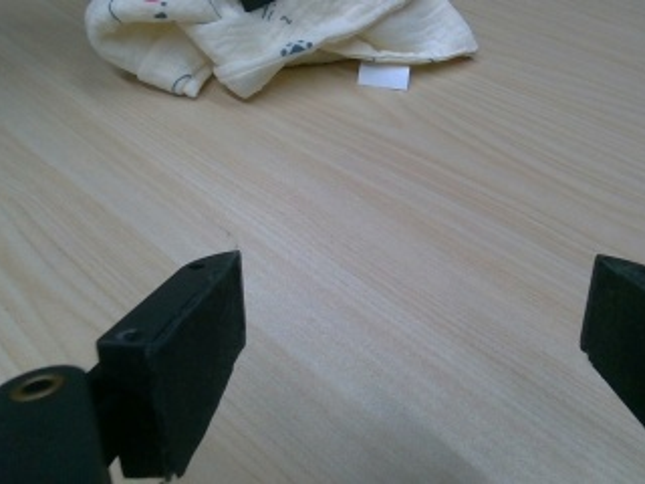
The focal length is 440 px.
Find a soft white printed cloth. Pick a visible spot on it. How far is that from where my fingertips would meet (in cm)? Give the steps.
Where the fingertips would meet: pixel (404, 267), depth: about 11.2 cm
Soft white printed cloth: pixel (176, 41), depth: about 22.7 cm
Ahead = object depth - fingertip depth = 22.7 - 11.2 = 11.5 cm
Right of the fingertips: about -11.0 cm
Down from the fingertips: about -11.1 cm
Straight-line distance = sqrt(ahead^2 + right^2 + down^2) = sqrt(11.5^2 + (-11.0)^2 + (-11.1)^2) = 19.4 cm
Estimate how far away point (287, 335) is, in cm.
14.9
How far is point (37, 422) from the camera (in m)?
0.054
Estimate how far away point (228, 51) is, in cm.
22.3
